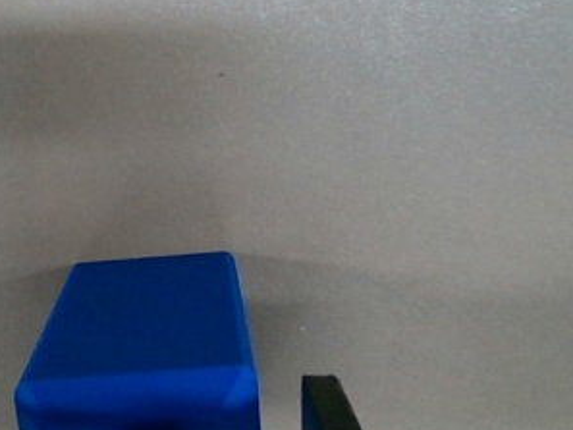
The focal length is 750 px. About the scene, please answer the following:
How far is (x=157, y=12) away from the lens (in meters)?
0.186

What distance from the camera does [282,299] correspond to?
212 mm

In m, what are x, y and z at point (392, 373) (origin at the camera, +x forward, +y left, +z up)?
(0.222, -0.029, -0.044)

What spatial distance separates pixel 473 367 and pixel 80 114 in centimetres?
13.1

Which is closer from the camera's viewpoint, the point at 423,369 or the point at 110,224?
the point at 110,224

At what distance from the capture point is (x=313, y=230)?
0.207m

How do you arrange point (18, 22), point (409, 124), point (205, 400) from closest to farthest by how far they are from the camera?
point (205, 400)
point (18, 22)
point (409, 124)

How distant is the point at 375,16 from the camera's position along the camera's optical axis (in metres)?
0.194

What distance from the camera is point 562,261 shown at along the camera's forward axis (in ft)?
0.718

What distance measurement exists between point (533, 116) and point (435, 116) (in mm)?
26

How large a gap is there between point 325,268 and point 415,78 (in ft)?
0.187

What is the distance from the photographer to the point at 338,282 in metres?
0.212

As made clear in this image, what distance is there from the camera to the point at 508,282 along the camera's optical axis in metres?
0.219

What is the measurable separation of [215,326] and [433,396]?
0.089m

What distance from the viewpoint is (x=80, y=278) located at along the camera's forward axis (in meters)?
0.191

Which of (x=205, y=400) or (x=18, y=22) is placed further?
(x=18, y=22)

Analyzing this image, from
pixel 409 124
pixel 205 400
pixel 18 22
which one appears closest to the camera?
pixel 205 400

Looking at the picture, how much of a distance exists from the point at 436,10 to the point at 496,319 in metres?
0.088

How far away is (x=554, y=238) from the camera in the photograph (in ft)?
0.711

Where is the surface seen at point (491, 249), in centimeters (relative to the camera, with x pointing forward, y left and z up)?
(21.5, -5.5, -0.9)

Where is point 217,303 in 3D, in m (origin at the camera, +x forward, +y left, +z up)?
(0.173, 0.016, -0.020)
